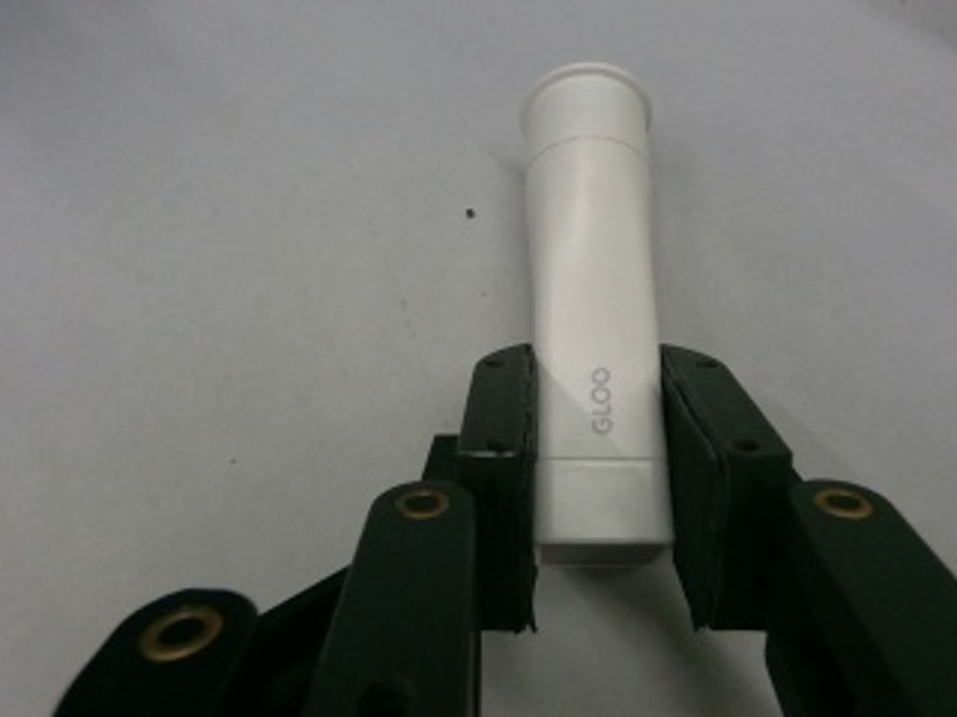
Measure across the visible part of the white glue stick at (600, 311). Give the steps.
True size: about 1.7 cm
Endpoints: (533, 314), (655, 310)
Apparent size = sqrt((655 - 533)^2 + (314 - 310)^2) = 122 px
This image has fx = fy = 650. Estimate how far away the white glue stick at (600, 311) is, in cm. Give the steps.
Distance = focal length * true size / apparent size = 650 * 1.7 / 122 = 9.1 cm
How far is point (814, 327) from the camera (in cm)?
12.4
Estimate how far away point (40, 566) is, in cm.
10.2
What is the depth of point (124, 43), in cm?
16.6
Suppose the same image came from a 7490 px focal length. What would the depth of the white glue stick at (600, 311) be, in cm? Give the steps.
Distance = focal length * true size / apparent size = 7490 * 1.7 / 122 = 104.4 cm
